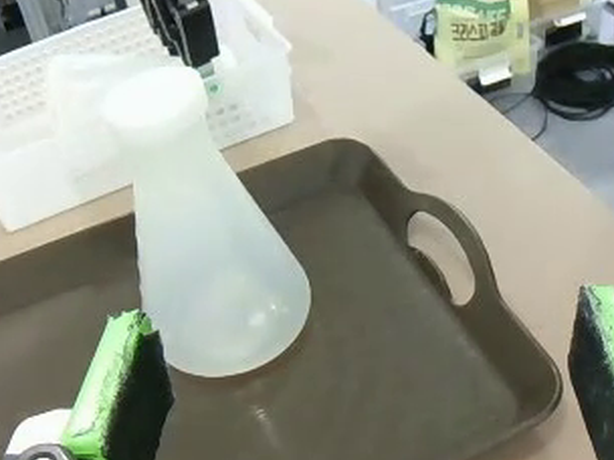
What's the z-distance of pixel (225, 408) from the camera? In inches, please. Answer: The depth is 16.4 in.
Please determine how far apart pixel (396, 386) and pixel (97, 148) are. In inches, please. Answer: I get 12.2 in.
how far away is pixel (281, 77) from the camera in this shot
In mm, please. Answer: Pixel (281, 77) sits about 593 mm away.
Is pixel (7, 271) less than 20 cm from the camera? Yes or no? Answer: No
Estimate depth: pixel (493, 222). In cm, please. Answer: Approximately 49.1 cm.
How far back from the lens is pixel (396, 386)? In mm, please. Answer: Its depth is about 405 mm.
